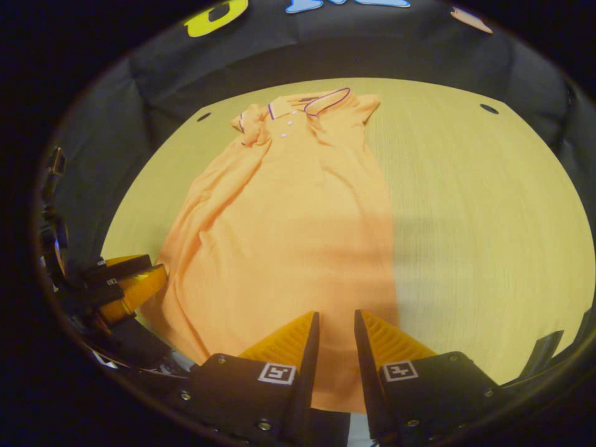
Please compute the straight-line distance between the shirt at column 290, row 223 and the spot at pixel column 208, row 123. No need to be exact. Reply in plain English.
Measured in 3D, the distance from the shirt at column 290, row 223 to the spot at pixel column 208, row 123 is 53 centimetres.
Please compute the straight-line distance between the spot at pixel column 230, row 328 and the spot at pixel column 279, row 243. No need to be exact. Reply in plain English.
Measured in 3D, the distance from the spot at pixel column 230, row 328 to the spot at pixel column 279, row 243 is 12 centimetres.
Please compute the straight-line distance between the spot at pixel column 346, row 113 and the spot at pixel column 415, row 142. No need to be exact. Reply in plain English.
Measured in 3D, the distance from the spot at pixel column 346, row 113 to the spot at pixel column 415, row 142 is 13 centimetres.
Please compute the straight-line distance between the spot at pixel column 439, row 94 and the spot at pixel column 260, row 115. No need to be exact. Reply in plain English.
Measured in 3D, the distance from the spot at pixel column 439, row 94 to the spot at pixel column 260, row 115 is 45 centimetres.
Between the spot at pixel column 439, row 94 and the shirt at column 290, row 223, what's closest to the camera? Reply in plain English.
Of the spot at pixel column 439, row 94 and the shirt at column 290, row 223, the lower depth value goes to the shirt at column 290, row 223.
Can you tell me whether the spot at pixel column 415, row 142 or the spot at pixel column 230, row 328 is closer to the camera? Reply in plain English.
Looking at the spot at pixel column 415, row 142 and the spot at pixel column 230, row 328, what sits nearer the lens is the spot at pixel column 230, row 328.
